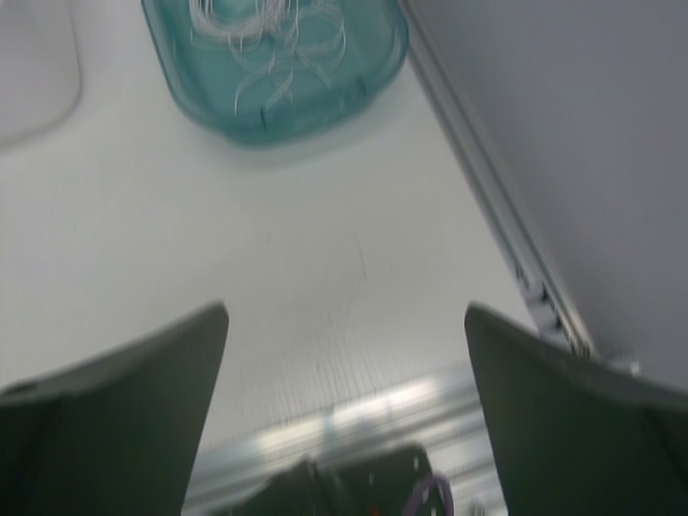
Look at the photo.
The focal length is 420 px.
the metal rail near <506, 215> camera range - 457 millimetres
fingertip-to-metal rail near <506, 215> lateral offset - 177 millimetres right
